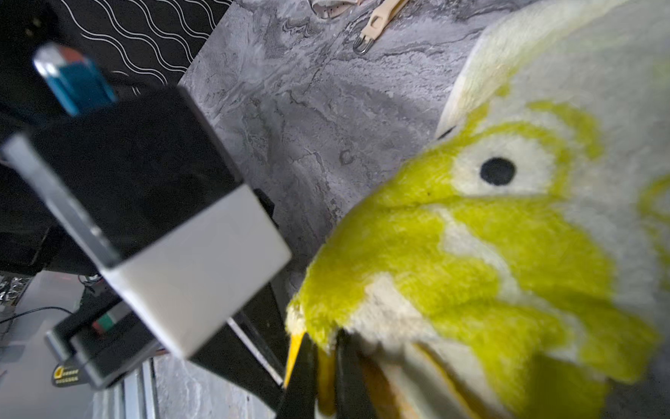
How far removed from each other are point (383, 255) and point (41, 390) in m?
0.527

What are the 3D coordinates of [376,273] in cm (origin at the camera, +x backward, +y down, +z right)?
(-9.0, 2.1, 1.4)

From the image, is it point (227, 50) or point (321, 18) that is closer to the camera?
point (321, 18)

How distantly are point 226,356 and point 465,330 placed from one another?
0.094 meters

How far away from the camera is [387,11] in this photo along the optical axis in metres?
0.205

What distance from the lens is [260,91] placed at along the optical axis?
0.946 feet

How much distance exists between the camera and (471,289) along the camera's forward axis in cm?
8.6

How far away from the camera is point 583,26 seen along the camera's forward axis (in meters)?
0.097

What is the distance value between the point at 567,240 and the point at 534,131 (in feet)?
0.121

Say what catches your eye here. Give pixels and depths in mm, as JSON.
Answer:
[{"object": "yellow watch strap", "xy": [326, 377], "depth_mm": 77}, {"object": "cloth", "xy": [486, 236], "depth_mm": 89}]

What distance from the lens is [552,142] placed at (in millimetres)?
91

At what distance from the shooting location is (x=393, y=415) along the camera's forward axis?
0.081 meters

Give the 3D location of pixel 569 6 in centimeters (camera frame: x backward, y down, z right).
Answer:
(-10.2, -7.5, 9.3)

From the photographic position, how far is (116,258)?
41 millimetres

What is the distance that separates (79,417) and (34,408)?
152 mm

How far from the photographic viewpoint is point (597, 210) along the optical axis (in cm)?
8.3

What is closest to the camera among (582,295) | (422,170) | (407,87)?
(582,295)

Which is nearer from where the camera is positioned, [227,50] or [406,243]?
[406,243]
